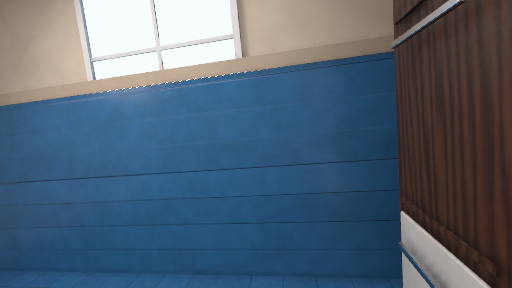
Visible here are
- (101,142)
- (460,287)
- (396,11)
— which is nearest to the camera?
(460,287)

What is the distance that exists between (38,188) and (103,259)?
0.877 meters

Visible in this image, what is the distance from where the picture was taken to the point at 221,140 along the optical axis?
1714 mm

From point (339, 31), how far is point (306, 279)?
1809 millimetres

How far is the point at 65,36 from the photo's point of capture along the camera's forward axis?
1.876 meters

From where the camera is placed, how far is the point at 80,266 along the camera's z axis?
6.833 feet

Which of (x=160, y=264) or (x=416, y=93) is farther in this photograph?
(x=160, y=264)

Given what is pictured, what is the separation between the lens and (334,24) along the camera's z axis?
5.040 feet

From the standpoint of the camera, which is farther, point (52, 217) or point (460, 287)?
point (52, 217)

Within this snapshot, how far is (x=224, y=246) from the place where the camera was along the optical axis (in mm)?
1819

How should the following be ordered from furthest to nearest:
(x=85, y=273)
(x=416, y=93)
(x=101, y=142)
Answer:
(x=85, y=273) > (x=101, y=142) > (x=416, y=93)

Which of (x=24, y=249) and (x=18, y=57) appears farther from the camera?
(x=24, y=249)

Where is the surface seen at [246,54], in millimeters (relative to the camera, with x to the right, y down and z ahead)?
(-70, -656, 1655)

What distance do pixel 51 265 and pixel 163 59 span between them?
87.10 inches

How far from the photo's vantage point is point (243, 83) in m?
1.635

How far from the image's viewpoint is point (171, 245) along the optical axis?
1.898m

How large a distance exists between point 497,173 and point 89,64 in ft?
7.918

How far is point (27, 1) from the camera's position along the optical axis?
1.894 m

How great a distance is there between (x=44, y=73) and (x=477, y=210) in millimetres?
2869

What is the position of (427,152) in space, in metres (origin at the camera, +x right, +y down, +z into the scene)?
(0.589, 0.029, 0.776)

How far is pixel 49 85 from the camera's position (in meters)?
1.959

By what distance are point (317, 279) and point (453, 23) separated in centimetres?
173.1

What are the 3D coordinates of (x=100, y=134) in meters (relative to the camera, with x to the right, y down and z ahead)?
(-1.294, -0.079, 1.879)
